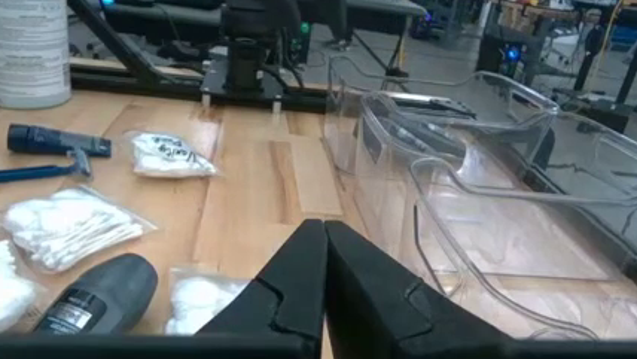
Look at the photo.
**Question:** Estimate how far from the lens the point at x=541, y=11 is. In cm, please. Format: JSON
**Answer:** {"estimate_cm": 483.0}

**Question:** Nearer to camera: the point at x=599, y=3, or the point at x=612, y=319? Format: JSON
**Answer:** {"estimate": "point at x=612, y=319"}

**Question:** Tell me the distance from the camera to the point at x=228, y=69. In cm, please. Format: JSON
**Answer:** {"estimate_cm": 72.4}

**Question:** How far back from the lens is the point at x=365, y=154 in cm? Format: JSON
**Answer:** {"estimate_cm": 47.5}

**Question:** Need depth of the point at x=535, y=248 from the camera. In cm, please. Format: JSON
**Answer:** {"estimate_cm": 47.9}

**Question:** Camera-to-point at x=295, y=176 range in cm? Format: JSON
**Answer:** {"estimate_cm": 54.0}

